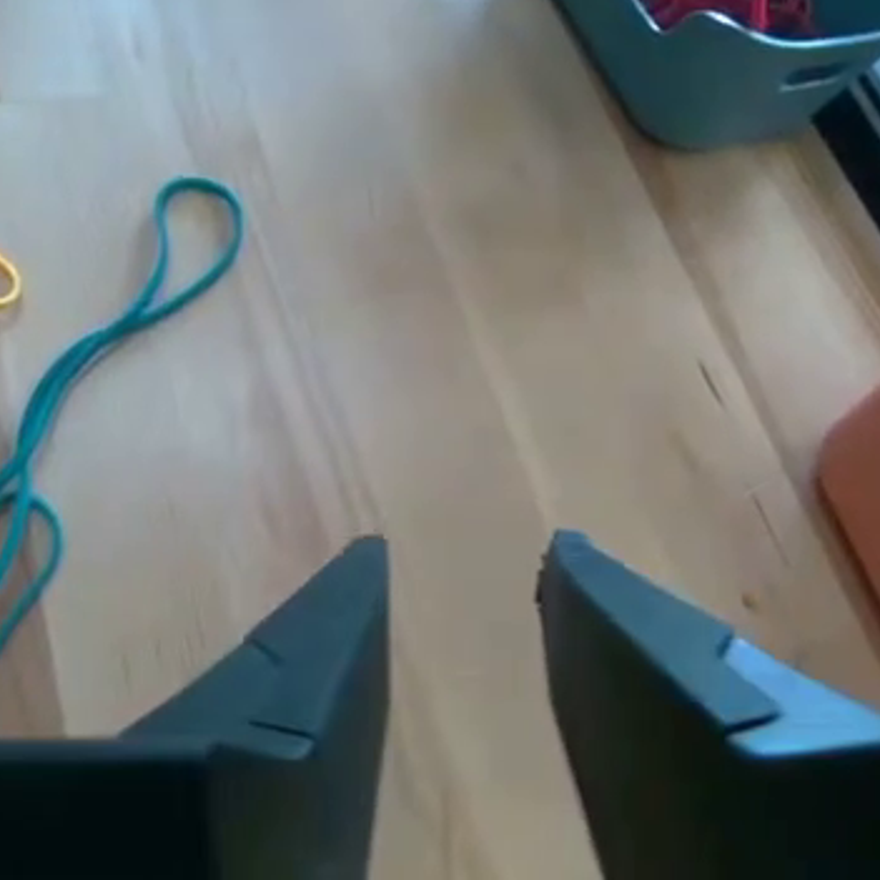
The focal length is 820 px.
**Where does the grey-blue basket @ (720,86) sit laterally compared with the fingertips? Use cm.**
9.7 centimetres right

**What forward advance puts the fingertips level with the grey-blue basket? Use cm.**
20.0 centimetres

